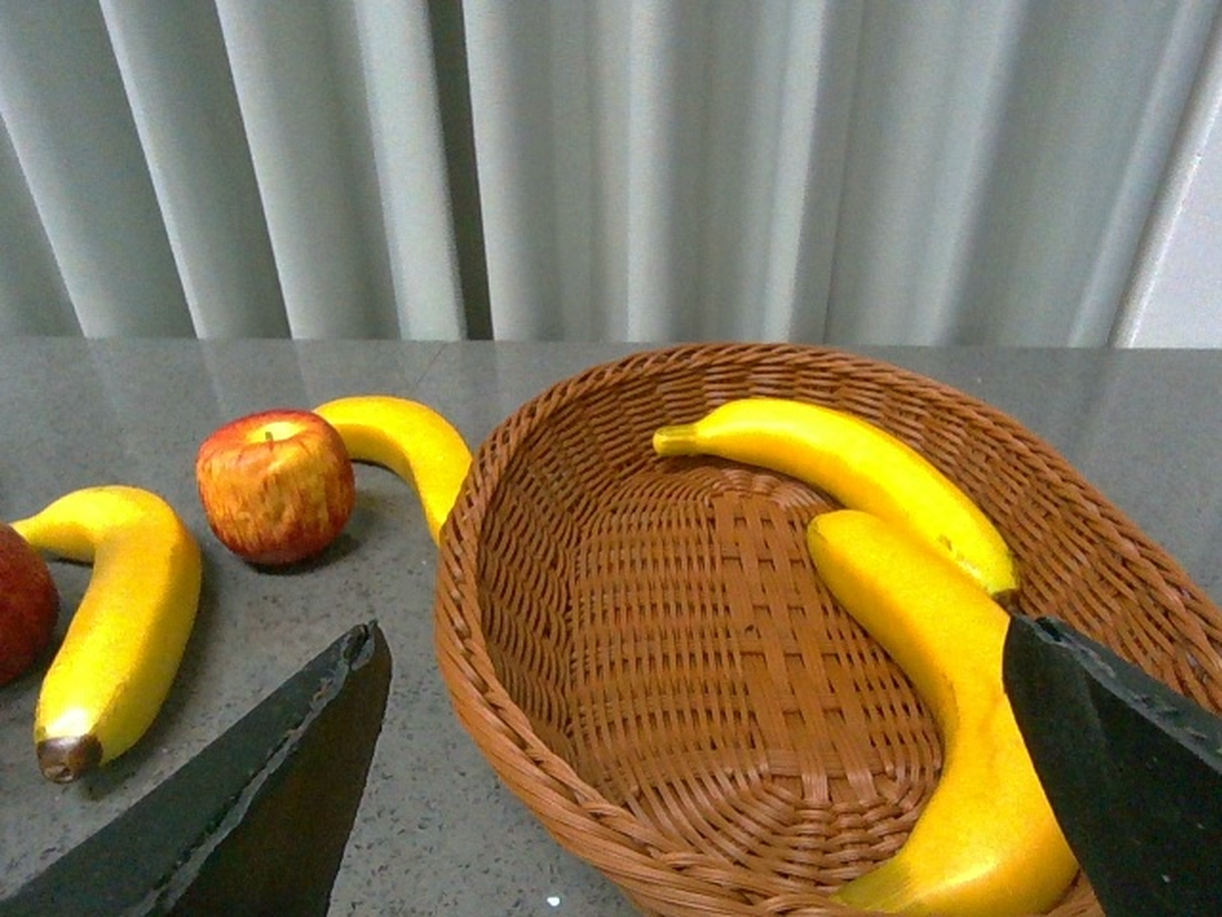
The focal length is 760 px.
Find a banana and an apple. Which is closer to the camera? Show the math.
Banana: at (111, 673), depth ≈ 27.0 cm
Apple: at (273, 472), depth ≈ 34.6 cm
Depths: 27.0 < 34.6
Answer: banana
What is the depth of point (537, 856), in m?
0.240
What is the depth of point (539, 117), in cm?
57.0
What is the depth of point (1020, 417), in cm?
51.8
